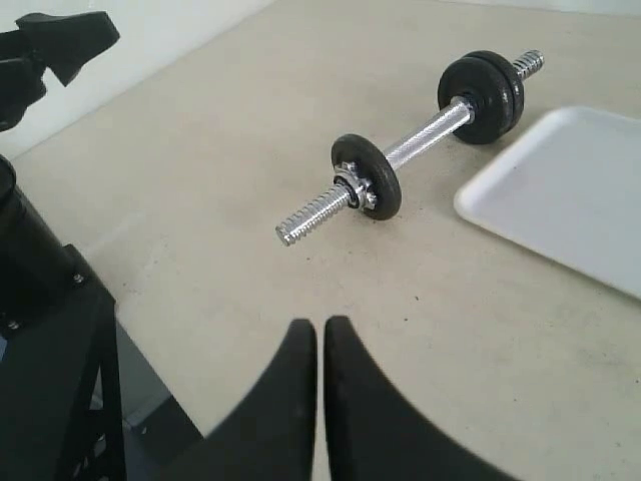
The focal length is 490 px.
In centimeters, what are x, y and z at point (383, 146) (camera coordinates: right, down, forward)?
(7.6, -8.7, 58.5)

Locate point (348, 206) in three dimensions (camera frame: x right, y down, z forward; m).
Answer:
(0.031, -0.014, 0.523)

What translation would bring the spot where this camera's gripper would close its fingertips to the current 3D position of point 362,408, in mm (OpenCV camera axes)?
(5, -4, -42)

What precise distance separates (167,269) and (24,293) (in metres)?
0.132

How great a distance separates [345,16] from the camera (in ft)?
2.991

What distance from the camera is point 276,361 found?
0.313 feet

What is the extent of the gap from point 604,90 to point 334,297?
0.378 metres

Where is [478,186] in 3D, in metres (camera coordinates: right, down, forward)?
(0.156, -0.032, 0.484)

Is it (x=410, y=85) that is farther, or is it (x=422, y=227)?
(x=410, y=85)

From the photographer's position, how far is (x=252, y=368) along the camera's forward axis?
1.343 ft

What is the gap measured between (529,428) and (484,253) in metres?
0.153

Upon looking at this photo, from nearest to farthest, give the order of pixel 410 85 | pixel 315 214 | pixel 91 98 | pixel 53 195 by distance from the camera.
pixel 315 214 < pixel 410 85 < pixel 53 195 < pixel 91 98

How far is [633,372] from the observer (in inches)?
12.78

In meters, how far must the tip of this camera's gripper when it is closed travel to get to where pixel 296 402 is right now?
0.040

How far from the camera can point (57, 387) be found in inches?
18.08

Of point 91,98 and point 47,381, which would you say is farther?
point 91,98

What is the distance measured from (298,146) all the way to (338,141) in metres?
0.173

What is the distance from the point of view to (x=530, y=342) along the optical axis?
359 mm

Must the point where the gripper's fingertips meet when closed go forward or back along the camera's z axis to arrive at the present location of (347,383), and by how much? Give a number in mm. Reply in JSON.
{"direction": "back", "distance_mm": 34}

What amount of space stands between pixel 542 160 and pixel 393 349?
25.0 centimetres

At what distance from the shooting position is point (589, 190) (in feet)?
1.460

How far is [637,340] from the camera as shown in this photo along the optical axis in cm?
33.9

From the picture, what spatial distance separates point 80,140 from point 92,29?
19.70 inches

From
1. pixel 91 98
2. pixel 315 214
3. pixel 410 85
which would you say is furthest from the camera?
pixel 91 98

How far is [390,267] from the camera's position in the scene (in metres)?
0.447

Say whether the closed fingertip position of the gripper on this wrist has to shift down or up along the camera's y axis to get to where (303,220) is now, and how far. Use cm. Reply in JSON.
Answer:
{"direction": "up", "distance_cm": 3.3}

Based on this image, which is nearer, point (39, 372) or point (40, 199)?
point (39, 372)
